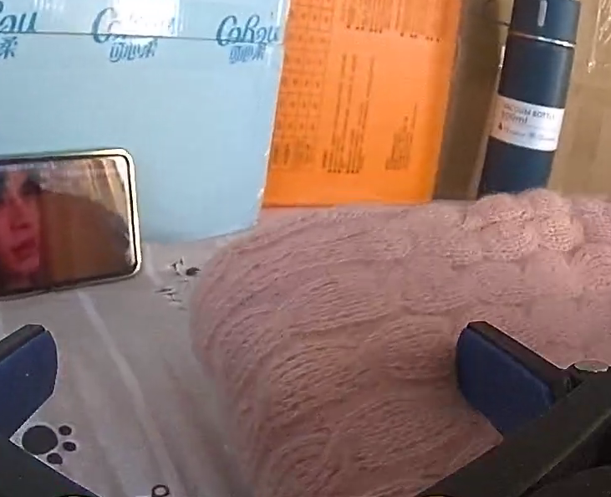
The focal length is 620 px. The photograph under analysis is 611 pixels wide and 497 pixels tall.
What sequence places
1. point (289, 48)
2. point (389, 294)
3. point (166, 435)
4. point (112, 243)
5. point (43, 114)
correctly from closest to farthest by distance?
1. point (389, 294)
2. point (166, 435)
3. point (43, 114)
4. point (112, 243)
5. point (289, 48)

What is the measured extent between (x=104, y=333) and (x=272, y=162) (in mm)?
259

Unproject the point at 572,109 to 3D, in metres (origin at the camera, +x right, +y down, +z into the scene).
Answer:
(0.293, -0.144, 0.625)

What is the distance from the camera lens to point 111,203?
0.335m

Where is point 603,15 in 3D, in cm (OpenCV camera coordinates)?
(33.4, -24.5, 59.8)

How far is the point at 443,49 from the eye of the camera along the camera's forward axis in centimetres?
52.6

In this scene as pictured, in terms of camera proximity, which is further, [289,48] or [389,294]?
[289,48]

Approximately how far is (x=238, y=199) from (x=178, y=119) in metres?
0.082

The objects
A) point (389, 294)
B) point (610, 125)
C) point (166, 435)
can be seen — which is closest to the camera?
point (389, 294)

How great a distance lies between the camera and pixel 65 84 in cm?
30.6

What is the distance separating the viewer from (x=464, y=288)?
163 mm

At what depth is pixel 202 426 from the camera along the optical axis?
221 mm

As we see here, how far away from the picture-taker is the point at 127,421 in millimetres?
215

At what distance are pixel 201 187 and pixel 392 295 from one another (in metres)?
0.262

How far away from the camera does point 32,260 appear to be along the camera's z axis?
0.303m

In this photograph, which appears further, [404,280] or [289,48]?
[289,48]

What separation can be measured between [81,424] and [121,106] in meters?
0.194

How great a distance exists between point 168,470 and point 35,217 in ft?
0.550

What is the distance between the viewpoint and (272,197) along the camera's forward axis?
0.508 m

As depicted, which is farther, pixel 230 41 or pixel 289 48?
pixel 289 48

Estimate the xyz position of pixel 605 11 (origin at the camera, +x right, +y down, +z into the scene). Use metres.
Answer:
(0.337, -0.250, 0.597)

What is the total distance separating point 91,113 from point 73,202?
50 mm

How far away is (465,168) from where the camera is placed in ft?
1.918
